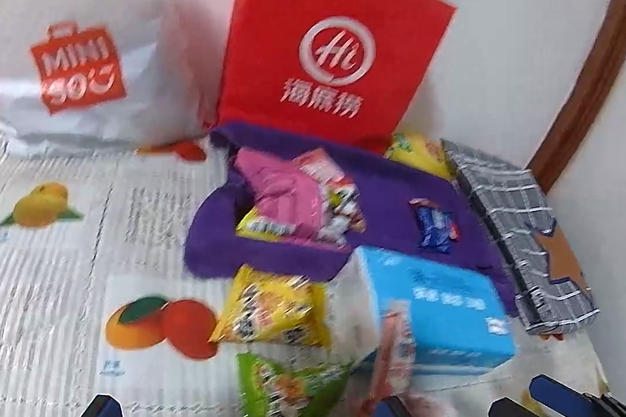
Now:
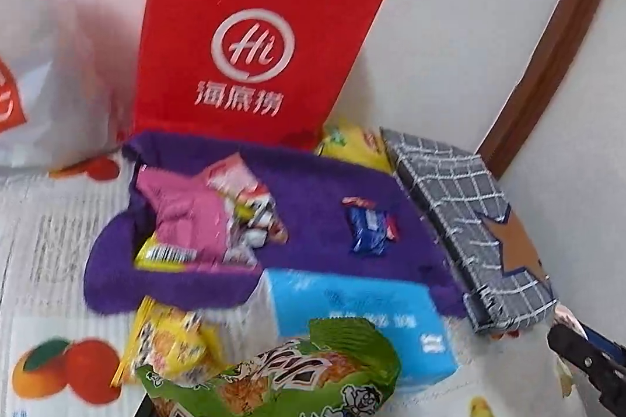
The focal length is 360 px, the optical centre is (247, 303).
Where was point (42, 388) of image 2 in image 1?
[138, 340]
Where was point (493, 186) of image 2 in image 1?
[541, 200]
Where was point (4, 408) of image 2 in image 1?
[95, 357]
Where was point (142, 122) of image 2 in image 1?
[229, 113]
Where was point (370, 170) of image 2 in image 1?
[433, 176]
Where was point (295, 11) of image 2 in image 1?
[376, 23]
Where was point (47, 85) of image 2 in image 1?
[151, 64]
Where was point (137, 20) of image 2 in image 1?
[225, 18]
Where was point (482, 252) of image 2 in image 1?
[531, 259]
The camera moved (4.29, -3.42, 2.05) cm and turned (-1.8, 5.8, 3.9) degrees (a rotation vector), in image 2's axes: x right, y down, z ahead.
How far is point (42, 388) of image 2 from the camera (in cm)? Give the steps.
Match in image 1: (138, 340)
Lens distortion: too large to triangulate
Estimated depth ≈ 21.4 cm
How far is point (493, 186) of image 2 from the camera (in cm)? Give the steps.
Match in image 1: (541, 200)
Lens distortion: too large to triangulate
Estimated depth ≈ 49.0 cm
